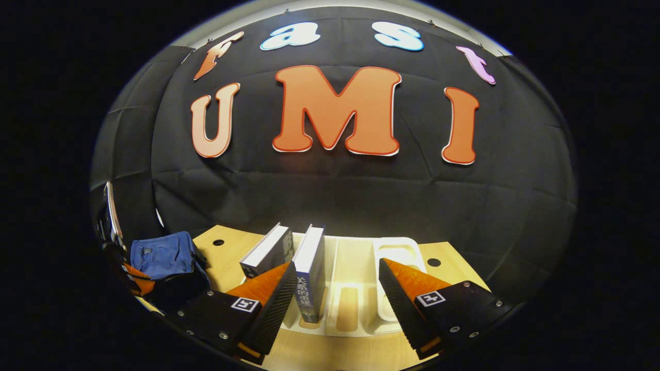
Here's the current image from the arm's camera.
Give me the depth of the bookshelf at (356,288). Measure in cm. ~36.1 cm
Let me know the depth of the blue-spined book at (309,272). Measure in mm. ~193 mm
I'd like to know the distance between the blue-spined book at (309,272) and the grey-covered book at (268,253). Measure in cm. ~7.2 cm
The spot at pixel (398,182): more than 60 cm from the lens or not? no
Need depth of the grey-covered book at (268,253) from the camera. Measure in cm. ~21.9 cm
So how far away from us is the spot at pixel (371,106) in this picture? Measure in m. ~0.357 m
